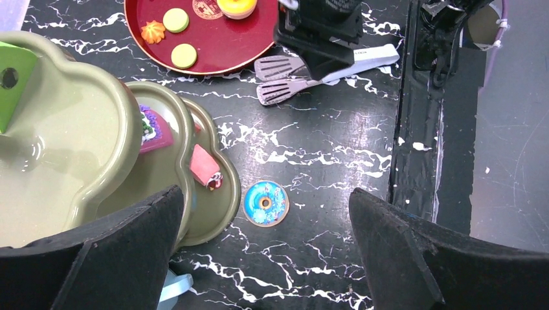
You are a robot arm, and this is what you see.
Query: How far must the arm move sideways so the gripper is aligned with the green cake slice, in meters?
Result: left 0.196 m
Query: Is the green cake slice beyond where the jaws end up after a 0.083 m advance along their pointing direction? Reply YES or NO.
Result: YES
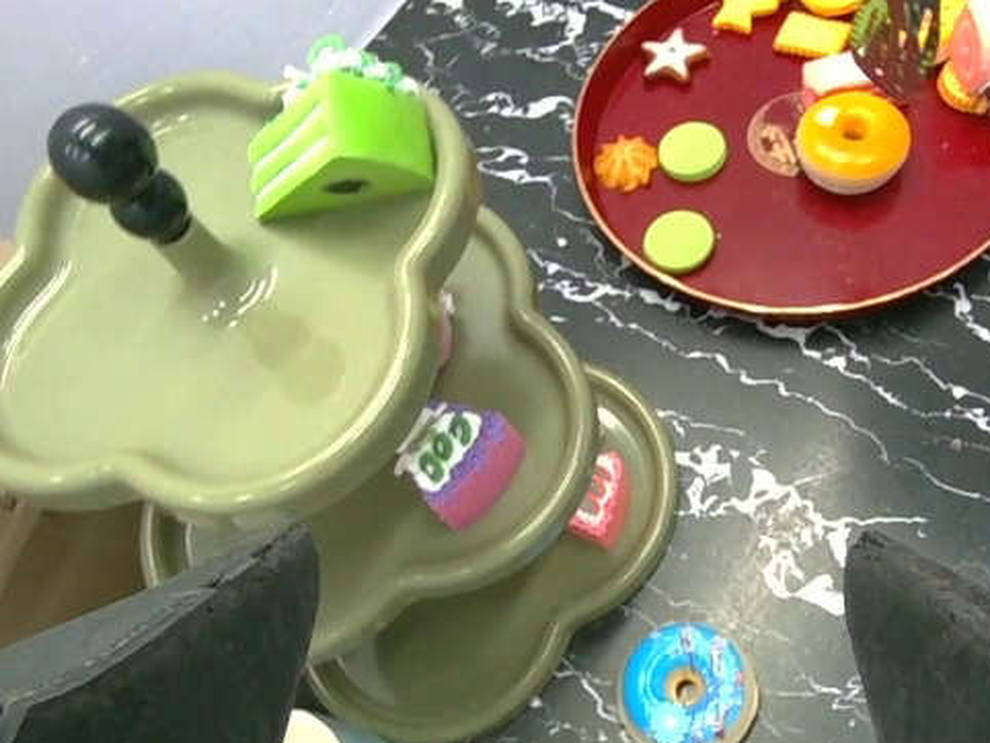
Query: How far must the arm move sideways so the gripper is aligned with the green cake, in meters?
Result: left 0.078 m
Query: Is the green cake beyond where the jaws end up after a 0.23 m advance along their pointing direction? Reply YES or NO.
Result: NO
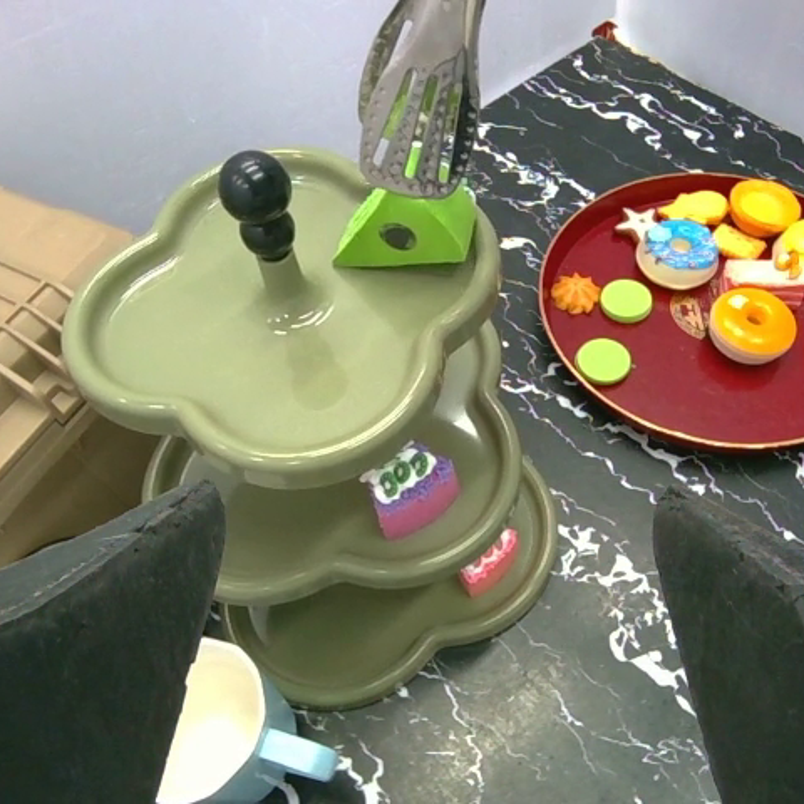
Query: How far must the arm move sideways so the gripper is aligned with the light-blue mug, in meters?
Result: left 0.105 m
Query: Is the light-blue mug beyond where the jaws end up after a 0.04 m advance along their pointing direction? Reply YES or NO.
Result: NO
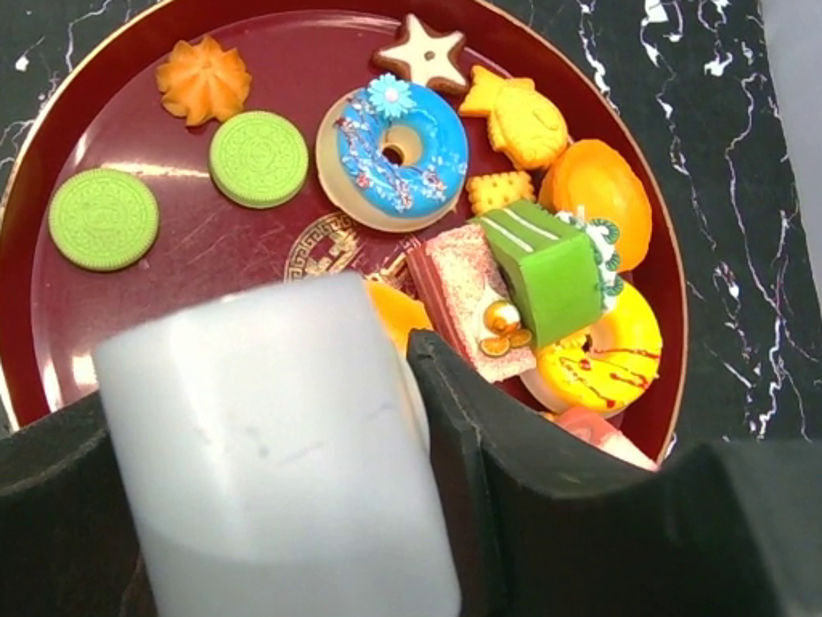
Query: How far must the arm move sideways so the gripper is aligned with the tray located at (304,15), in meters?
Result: left 0.008 m
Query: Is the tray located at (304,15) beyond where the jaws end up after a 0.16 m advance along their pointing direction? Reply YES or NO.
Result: YES
